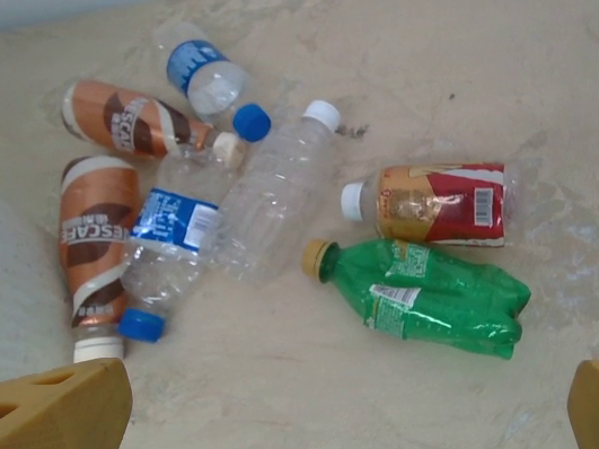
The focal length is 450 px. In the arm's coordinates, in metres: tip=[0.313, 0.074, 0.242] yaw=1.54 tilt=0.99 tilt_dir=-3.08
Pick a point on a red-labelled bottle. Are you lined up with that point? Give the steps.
Red-labelled bottle: pixel (440, 203)
Spot straight below the gripper: (399, 440)
Error right in the picture ≈ 0.038 m
Error up in the picture ≈ 0.142 m
Picture right, in the arm's axes = (cos(yaw), sin(yaw)) = (cos(1.54), sin(1.54)) = (0.031, 1.000)
Picture up, in the arm's axes = (-sin(yaw), cos(yaw)) = (-1.000, 0.031)
Move = error right × picture right + error up × picture up = 0.038 × (0.031, 1.000) + 0.142 × (-1.000, 0.031) = (-0.141, 0.042) m
Goal = tip + move = (0.313, 0.074) + (-0.141, 0.042) = (0.172, 0.116) m
Distance to move = √((-0.141)² + 0.042²) = 0.147 m
Lined up (within 0.02 m)? 0.147 ≥ 0.02, so no
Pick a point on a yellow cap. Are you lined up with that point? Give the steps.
Yellow cap: pixel (314, 257)
Spot straight below the gripper: (399, 440)
Error right in the picture ≈ -0.055 m
Error up in the picture ≈ 0.120 m
Picture right, in the arm's axes = (cos(yaw), sin(yaw)) = (cos(1.54), sin(1.54)) = (0.031, 1.000)
Picture up, in the arm's axes = (-sin(yaw), cos(yaw)) = (-1.000, 0.031)
Move = error right × picture right + error up × picture up = -0.055 × (0.031, 1.000) + 0.120 × (-1.000, 0.031) = (-0.122, -0.051) m
Goal = tip + move = (0.313, 0.074) + (-0.122, -0.051) = (0.191, 0.023) m
Distance to move = √((-0.122)² + (-0.051)²) = 0.132 m
Lined up (within 0.02 m)? 0.132 ≥ 0.02, so no
